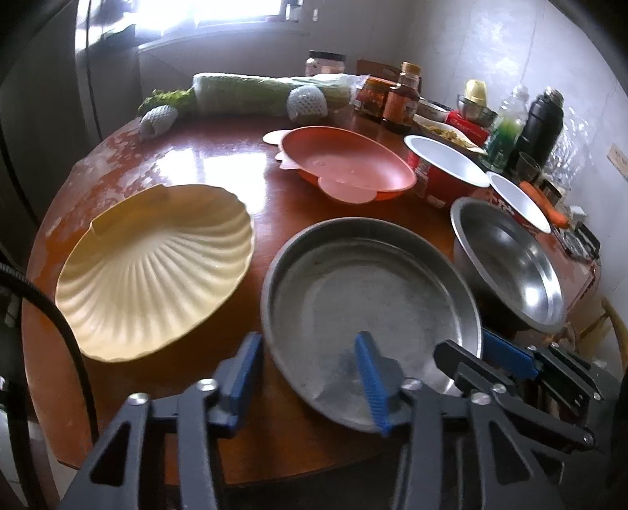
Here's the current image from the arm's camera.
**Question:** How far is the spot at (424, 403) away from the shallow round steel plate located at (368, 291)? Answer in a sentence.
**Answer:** The direct distance between the spot at (424, 403) and the shallow round steel plate located at (368, 291) works out to 3.7 in.

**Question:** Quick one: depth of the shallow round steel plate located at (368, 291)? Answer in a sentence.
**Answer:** The depth of the shallow round steel plate located at (368, 291) is 6.1 in.

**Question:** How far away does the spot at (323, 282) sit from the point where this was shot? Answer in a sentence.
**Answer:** Measured from the camera, the spot at (323, 282) is 6.0 in away.

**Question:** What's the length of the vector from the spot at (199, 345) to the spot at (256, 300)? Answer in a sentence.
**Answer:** The actual distance between the spot at (199, 345) and the spot at (256, 300) is close to 1.8 in.

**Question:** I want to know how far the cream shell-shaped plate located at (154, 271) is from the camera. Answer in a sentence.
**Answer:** From the lens, the cream shell-shaped plate located at (154, 271) is about 5.6 in away.

